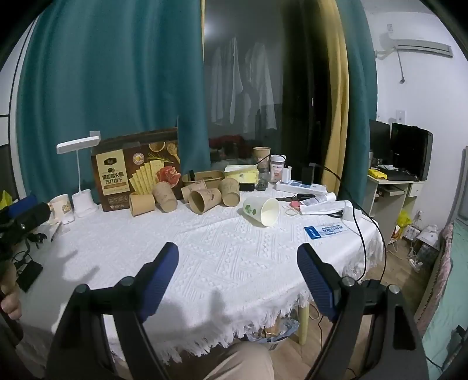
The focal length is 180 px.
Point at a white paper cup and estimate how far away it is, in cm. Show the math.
Pixel: (263, 210)
Endpoints: (247, 198), (277, 217)
Span in pixels = √((277 − 247)² + (217 − 198)²) = 36 px
Physical span ≈ 9.8 cm
Distance from the camera = focal length × physical span ÷ span in pixels = 180 × 9.8 ÷ 36 = 49.0 cm
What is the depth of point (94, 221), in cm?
47.3
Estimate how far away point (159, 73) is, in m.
0.541
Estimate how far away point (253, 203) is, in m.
0.467
